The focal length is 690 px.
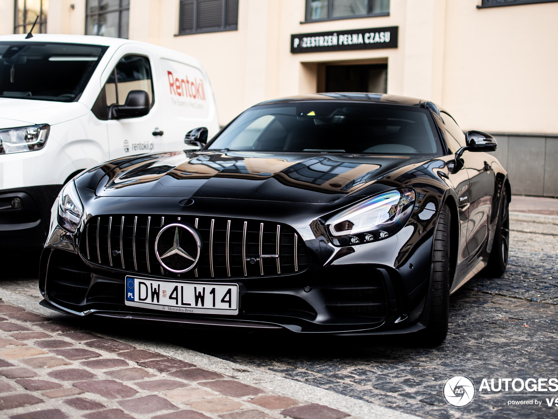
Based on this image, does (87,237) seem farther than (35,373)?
Yes

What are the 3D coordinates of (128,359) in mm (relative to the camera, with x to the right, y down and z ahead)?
(-689, 690, 3163)

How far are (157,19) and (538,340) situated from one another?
19.0 meters

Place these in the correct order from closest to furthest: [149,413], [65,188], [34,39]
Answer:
[149,413] < [65,188] < [34,39]

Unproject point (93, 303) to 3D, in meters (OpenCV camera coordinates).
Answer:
(-0.95, 0.48, 3.52)

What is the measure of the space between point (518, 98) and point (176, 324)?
12942 millimetres

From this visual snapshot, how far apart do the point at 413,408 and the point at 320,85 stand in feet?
54.6

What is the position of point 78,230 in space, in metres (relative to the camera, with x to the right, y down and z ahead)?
(-1.04, 0.11, 3.56)

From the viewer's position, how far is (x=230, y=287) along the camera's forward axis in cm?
321

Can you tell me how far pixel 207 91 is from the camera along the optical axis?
8.08 metres

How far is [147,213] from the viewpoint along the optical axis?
3.35m

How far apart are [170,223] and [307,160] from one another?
1040 millimetres

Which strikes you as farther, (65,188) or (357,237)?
(65,188)

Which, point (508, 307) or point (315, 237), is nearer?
point (315, 237)

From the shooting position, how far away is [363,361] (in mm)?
3415

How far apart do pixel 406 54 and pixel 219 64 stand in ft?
19.2

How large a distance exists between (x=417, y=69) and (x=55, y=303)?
13321mm

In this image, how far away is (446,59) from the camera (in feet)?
51.2

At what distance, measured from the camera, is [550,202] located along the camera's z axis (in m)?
13.3

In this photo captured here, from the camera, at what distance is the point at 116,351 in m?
3.30

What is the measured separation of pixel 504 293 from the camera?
5149mm

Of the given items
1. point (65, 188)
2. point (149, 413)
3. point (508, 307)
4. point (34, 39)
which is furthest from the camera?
point (34, 39)

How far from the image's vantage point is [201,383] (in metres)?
2.87
